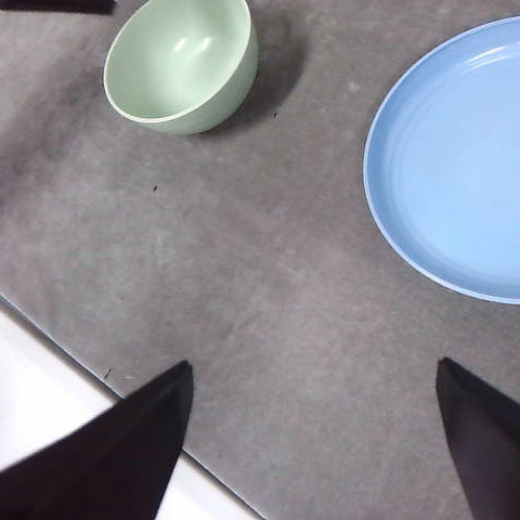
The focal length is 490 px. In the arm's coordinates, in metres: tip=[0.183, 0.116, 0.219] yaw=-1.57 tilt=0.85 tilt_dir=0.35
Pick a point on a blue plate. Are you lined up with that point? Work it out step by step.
Blue plate: pixel (508, 159)
Spot straight below the gripper: (433, 431)
Gap right in the picture ≈ 0.066 m
Gap up in the picture ≈ 0.170 m
Picture right, in the arm's axes = (cos(yaw), sin(yaw)) = (cos(-1.57), sin(-1.57)) = (0.001, -1.000)
Picture up, in the arm's axes = (-sin(yaw), cos(yaw)) = (1.000, 0.001)
Move = gap right * picture right + gap up * picture up = 0.066 * (0.001, -1.000) + 0.170 * (1.000, 0.001) = (0.170, -0.066) m
Goal = tip + move = (0.183, 0.116) + (0.170, -0.066) = (0.353, 0.050) m
Length of the move = sqrt(0.170^2 + (-0.066)^2) = 0.182 m
Lined up (within 0.02 m)? 0.182 >= 0.02, so no
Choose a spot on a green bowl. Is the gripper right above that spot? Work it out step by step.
Green bowl: pixel (181, 62)
Spot straight below the gripper: (433, 431)
Gap right in the picture ≈ -0.195 m
Gap up in the picture ≈ 0.324 m
Picture right, in the arm's axes = (cos(yaw), sin(yaw)) = (cos(-1.57), sin(-1.57)) = (0.001, -1.000)
Picture up, in the arm's axes = (-sin(yaw), cos(yaw)) = (1.000, 0.001)
Move = gap right * picture right + gap up * picture up = -0.195 * (0.001, -1.000) + 0.324 * (1.000, 0.001) = (0.324, 0.195) m
Goal = tip + move = (0.183, 0.116) + (0.324, 0.195) = (0.507, 0.311) m
Length of the move = sqrt(0.324^2 + 0.195^2) = 0.378 m
Lined up (within 0.02 m)? 0.378 >= 0.02, so no
